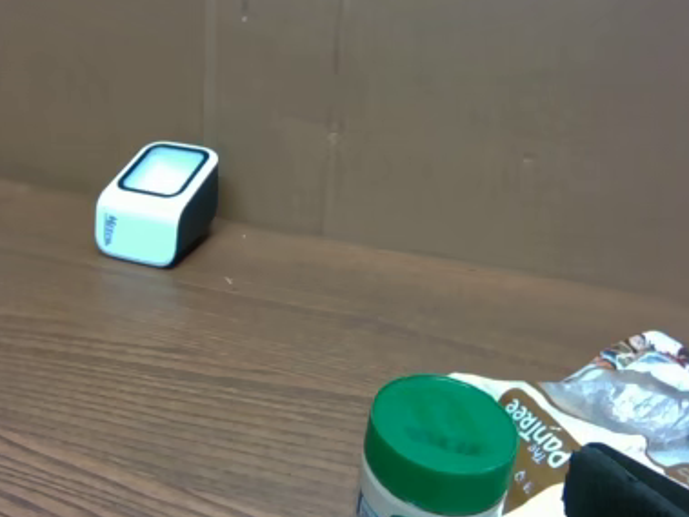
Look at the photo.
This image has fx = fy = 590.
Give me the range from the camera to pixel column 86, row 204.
68.2 centimeters
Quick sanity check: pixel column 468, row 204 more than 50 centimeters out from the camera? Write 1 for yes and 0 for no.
1
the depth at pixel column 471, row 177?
60.5 centimeters
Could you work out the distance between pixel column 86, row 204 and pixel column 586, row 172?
54.7 centimeters
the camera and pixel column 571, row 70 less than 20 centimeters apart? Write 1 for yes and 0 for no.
0
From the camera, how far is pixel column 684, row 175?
56.0 centimeters
